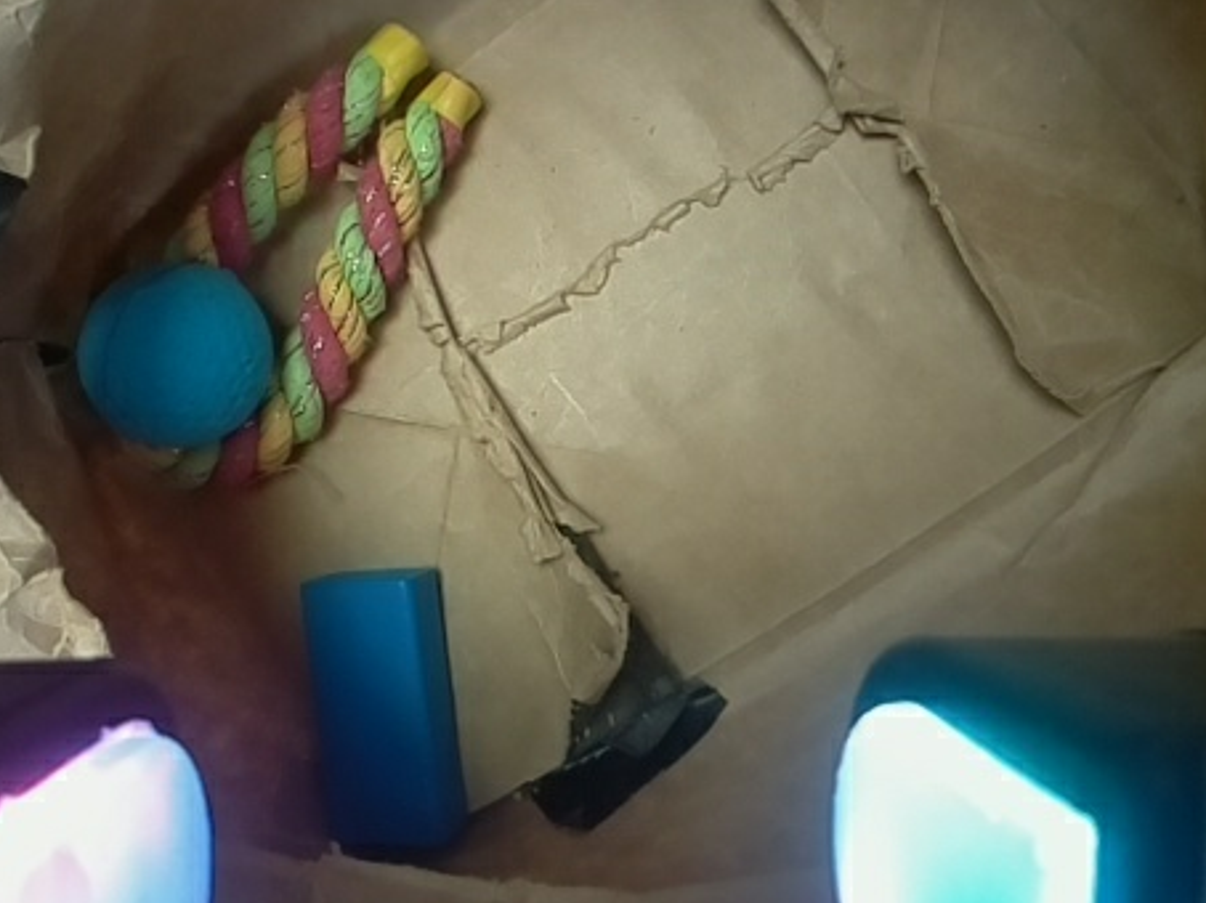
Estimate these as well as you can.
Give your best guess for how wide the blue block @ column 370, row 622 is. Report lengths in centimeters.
It measures about 3.4 centimeters.
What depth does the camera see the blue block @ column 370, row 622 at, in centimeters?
It's about 21.3 centimeters away.
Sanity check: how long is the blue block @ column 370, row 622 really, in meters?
Roughly 0.068 meters at its longest.
